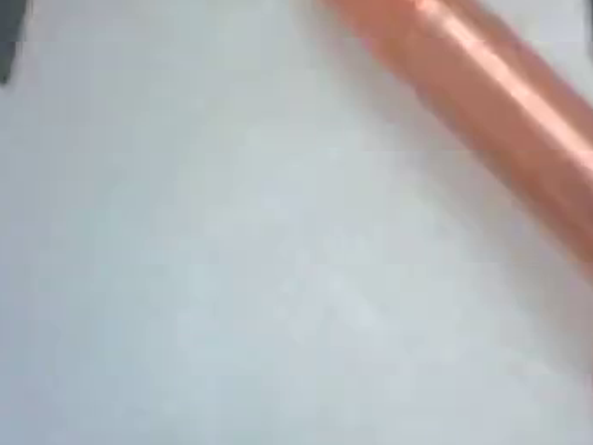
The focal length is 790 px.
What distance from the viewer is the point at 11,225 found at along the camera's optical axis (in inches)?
5.42

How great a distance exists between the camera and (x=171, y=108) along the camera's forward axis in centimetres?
13.6

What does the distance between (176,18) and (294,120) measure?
0.028 metres

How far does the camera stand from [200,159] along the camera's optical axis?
142 mm

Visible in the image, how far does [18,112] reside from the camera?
130 mm

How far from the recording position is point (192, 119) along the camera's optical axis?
138 millimetres

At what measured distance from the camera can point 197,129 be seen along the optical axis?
139 mm

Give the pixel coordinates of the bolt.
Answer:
(526, 139)

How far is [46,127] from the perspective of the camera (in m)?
0.132

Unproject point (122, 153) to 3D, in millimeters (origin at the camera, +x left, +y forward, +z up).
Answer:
(30, 138, 12)

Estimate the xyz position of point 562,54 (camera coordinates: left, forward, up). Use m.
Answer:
(-0.050, 0.149, 0.032)

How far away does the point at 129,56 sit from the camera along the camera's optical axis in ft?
0.428
